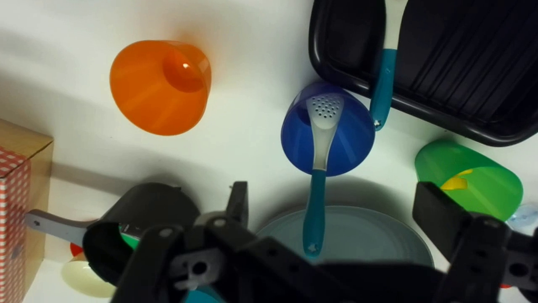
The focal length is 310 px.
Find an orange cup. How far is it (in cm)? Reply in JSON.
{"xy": [159, 88], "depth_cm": 30.6}
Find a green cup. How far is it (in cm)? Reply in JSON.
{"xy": [496, 185], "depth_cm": 29.8}
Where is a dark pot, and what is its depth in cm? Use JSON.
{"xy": [156, 205], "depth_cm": 33.7}
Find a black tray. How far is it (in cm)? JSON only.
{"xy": [454, 63], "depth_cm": 29.6}
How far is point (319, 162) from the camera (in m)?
0.268
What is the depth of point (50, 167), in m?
0.379
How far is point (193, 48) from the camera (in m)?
0.282
